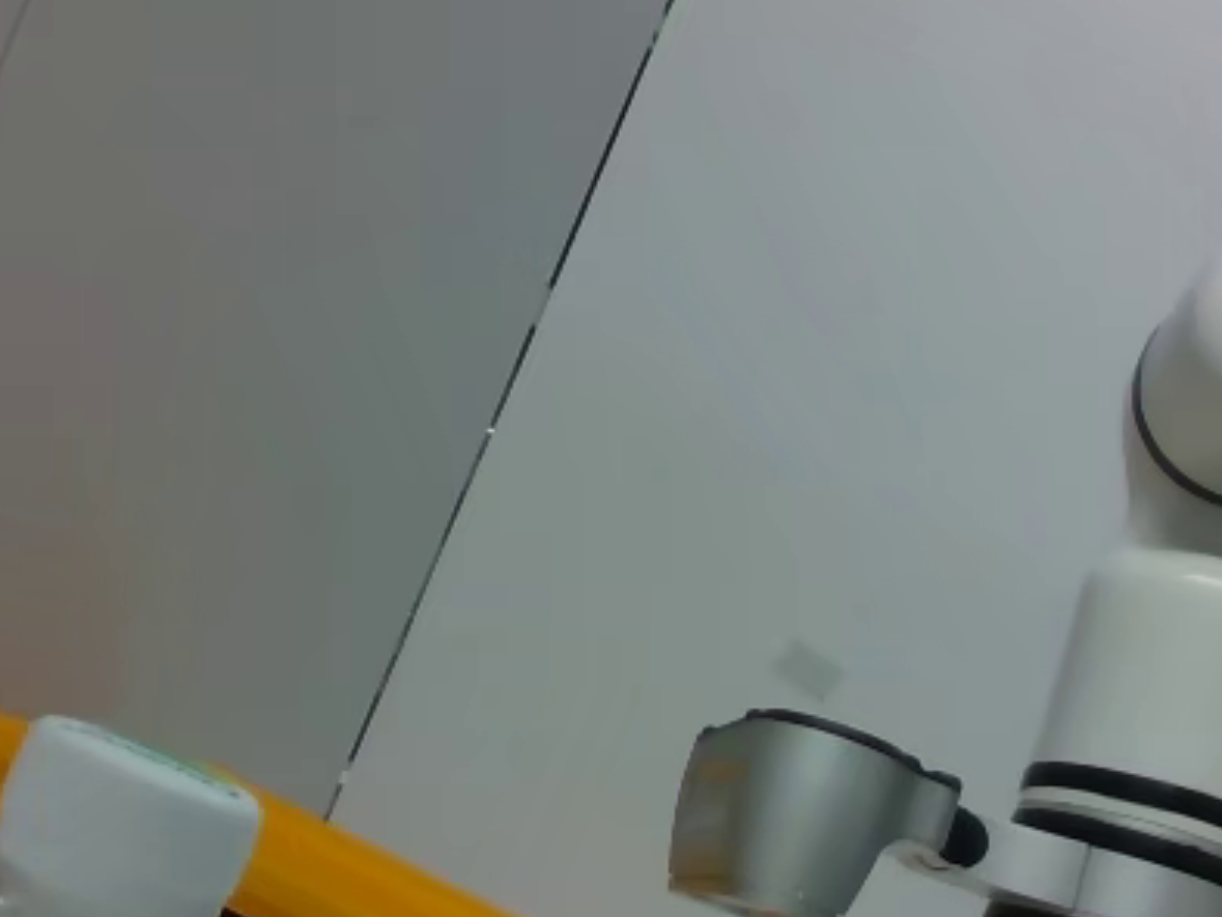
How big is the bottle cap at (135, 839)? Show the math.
Physical span ~ 3.1 cm
Endpoints: (4, 785), (236, 882)
Span in the image = sqrt((236 - 4)**2 + (882 - 785)**2) = 251 px
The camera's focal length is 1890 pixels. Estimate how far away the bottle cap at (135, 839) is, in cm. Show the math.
Depth = focal length * physical span / span in the image = 1890 * 3.1 / 251 = 23.3 cm
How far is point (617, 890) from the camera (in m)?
0.930
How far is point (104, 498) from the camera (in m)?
0.733
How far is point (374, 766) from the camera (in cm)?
97.6
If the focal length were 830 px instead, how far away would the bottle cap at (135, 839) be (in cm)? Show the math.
Depth = focal length * physical span / span in the image = 830 * 3.1 / 251 = 10.3 cm
